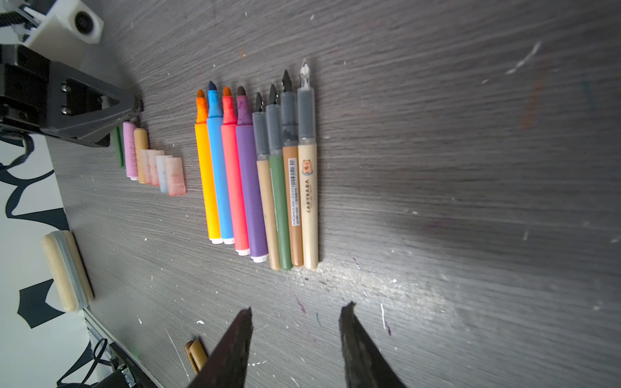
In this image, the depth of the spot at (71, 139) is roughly 9.4 in.
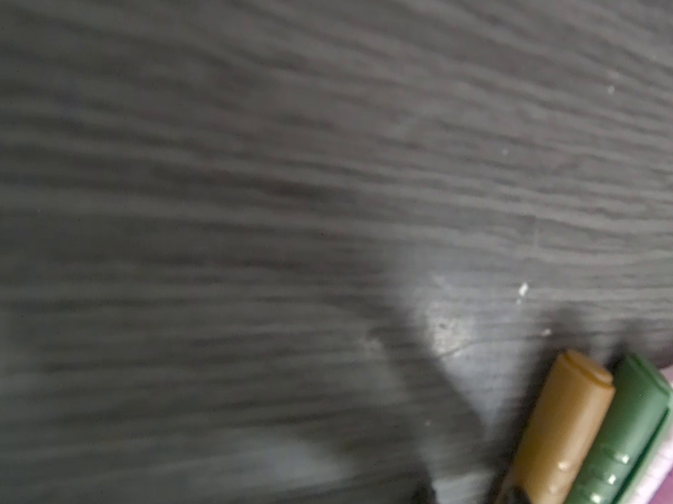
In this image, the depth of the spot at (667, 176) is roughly 2.8 in.
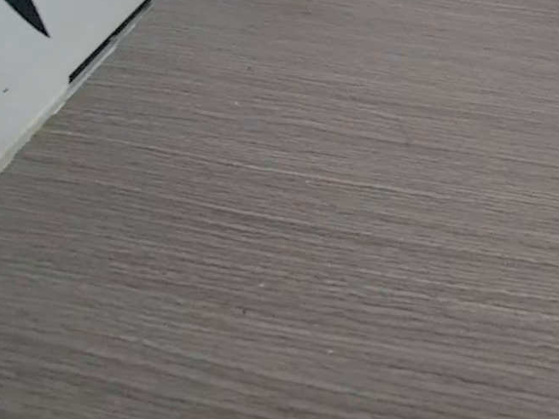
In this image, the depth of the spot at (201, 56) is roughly 12.8 in.
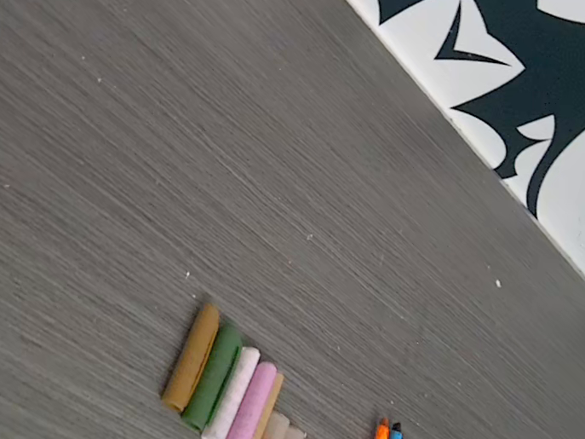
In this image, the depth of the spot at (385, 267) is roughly 19.2 in.
